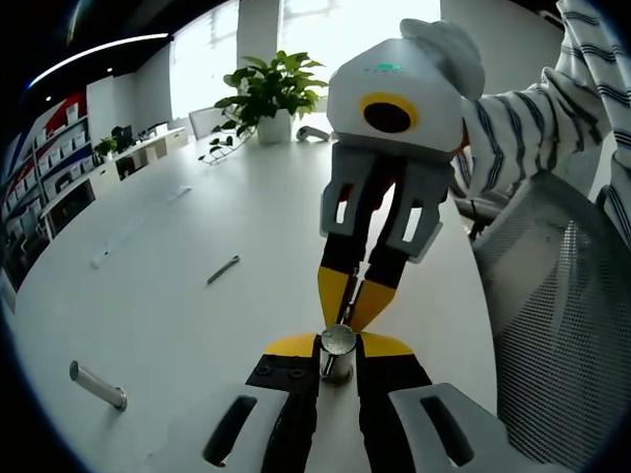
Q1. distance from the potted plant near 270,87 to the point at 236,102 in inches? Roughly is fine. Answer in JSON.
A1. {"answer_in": 5}

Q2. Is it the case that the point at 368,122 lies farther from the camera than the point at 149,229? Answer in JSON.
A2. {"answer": false}

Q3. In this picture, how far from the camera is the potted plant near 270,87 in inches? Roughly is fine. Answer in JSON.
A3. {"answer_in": 24}

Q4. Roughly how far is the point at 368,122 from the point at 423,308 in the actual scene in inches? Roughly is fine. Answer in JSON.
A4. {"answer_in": 7}

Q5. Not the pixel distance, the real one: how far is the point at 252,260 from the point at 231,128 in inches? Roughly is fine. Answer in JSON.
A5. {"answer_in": 22}

